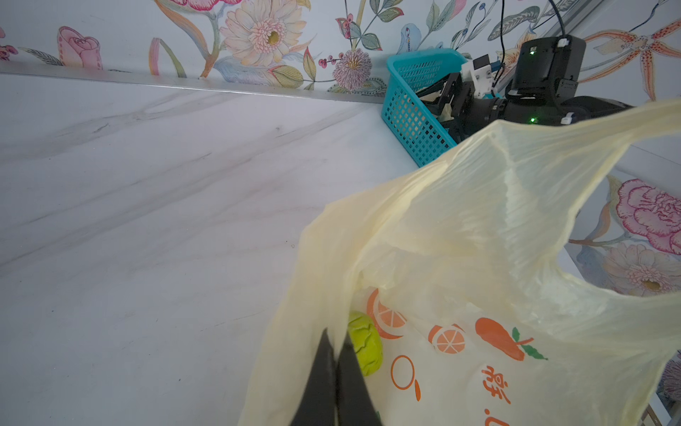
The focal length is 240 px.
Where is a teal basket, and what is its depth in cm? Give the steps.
Position in the image: (417, 68)
Opposite edges: (416, 162), (428, 50)
Span in the image = sqrt((428 - 416)**2 + (162 - 50)**2) = 113 px
True span ~ 23.2 cm
Depth = focal length * true span / span in the image = 240 * 23.2 / 113 = 49.3 cm
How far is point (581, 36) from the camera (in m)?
0.540
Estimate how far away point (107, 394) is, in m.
0.216
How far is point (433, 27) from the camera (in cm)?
49.3
